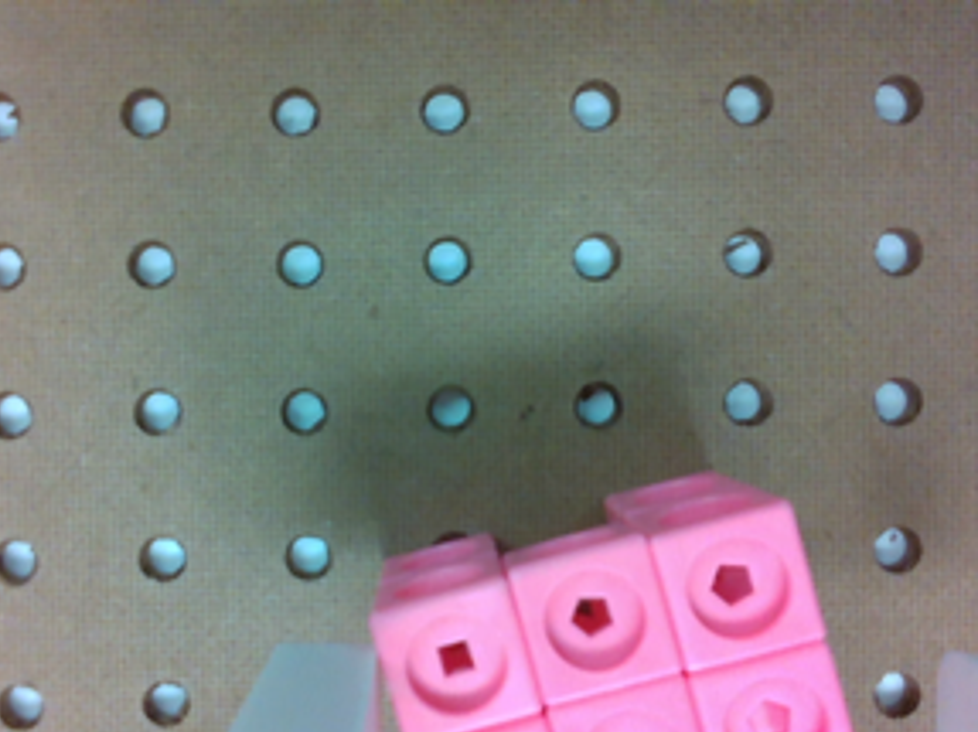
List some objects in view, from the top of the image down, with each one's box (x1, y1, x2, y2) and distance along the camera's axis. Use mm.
- pink plastic block: [603, 473, 777, 535]; 159 mm
- pink plastic block: [620, 477, 825, 671]; 141 mm
- pink plastic block: [504, 524, 682, 705]; 146 mm

